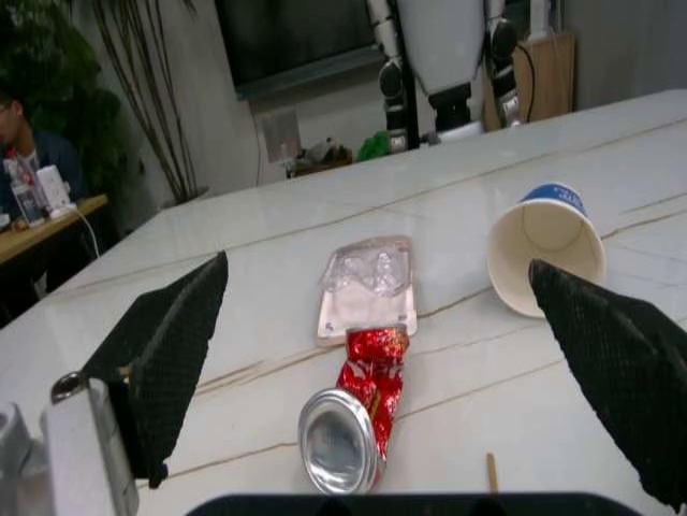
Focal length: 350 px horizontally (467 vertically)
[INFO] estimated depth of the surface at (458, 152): 29.3 in.
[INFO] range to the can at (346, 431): 8.5 in.
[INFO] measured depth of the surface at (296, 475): 9.9 in.
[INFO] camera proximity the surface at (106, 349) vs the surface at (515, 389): The surface at (106, 349).
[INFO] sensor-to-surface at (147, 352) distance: 3.0 in.
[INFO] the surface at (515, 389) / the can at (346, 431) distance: 5.1 in.
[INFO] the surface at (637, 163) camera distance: 18.6 in.
